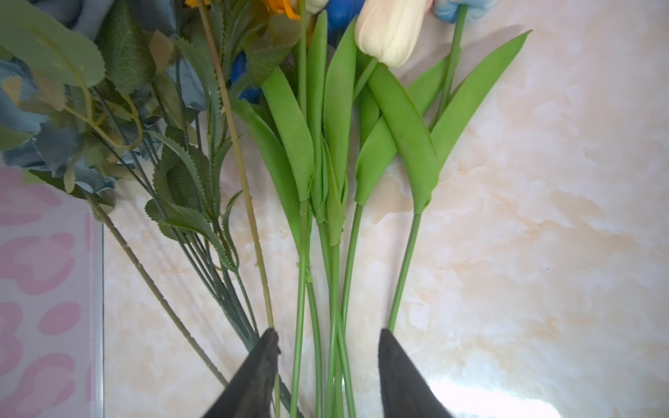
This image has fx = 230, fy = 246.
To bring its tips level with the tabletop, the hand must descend 3 inches.
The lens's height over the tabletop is 7 inches.
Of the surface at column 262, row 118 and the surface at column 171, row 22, the surface at column 262, row 118 is lower.
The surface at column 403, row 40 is 2 inches above the tabletop.
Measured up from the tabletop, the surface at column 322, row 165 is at 1 inch.
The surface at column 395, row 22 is 2 inches above the tabletop.
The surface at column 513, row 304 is 0 inches above the tabletop.
